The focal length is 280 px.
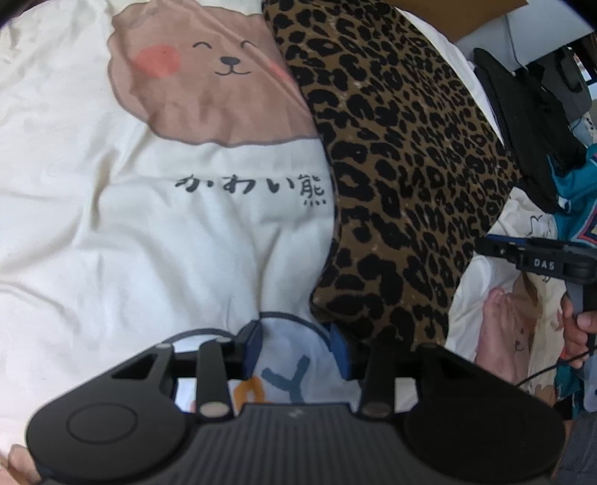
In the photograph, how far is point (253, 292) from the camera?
17.3cm

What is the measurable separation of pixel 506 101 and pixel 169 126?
0.485 meters

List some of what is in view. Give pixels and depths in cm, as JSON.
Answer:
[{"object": "leopard-print garment", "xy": [403, 168], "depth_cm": 19.8}, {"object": "cream bedspread", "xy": [111, 223], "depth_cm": 14.2}]

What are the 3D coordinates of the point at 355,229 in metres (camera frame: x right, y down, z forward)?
(0.038, -0.019, 0.181)

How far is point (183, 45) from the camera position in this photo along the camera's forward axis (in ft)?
0.547

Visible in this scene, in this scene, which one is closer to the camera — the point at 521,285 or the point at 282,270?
the point at 282,270

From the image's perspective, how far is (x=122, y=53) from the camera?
14.5cm

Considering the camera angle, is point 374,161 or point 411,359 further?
point 374,161

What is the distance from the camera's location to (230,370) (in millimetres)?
85

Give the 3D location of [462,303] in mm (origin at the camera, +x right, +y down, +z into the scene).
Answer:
(160, 44, 237)

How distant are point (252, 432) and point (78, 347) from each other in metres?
0.139

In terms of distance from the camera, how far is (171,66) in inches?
6.41

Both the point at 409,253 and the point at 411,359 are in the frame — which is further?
the point at 409,253

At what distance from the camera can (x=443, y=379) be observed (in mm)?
66

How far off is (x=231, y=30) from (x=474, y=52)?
1.410 ft

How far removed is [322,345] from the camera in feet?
0.600

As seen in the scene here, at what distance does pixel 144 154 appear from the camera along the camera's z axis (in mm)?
154

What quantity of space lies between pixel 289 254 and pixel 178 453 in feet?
0.491
